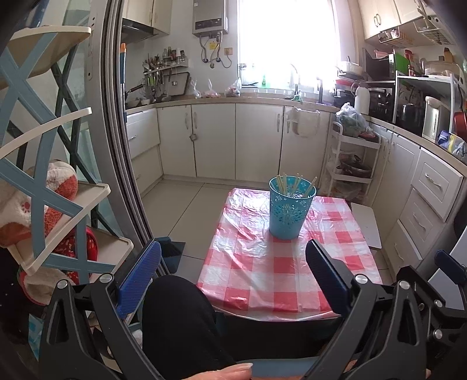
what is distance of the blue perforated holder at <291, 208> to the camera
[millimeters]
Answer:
443 mm
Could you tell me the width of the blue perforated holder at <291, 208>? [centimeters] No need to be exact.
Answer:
11 cm
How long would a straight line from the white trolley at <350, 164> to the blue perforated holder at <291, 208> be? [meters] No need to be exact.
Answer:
0.99 m
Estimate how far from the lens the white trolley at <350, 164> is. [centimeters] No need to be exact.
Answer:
109 cm
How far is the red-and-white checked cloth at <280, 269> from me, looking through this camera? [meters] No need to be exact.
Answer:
0.42 m
